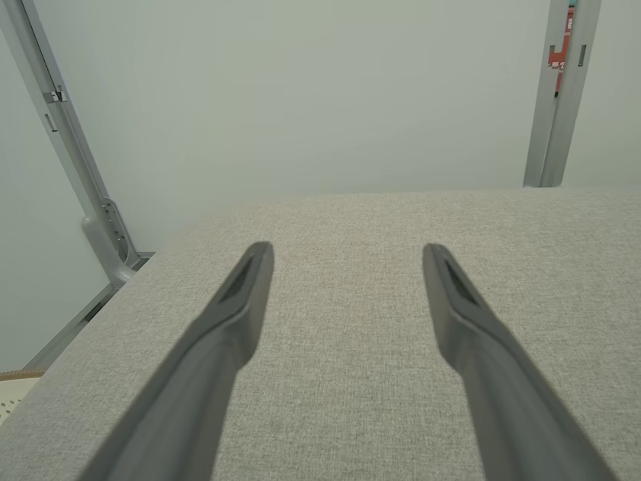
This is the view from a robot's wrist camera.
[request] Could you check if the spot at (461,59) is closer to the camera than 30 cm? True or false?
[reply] False
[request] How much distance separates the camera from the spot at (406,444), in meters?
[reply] 0.205 m
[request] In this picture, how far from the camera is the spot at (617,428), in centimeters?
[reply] 19.2 cm
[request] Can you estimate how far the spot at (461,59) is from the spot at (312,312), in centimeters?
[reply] 57.7 cm
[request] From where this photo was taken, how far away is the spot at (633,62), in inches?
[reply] 23.6 in
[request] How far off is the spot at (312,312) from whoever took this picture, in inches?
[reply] 11.7 in
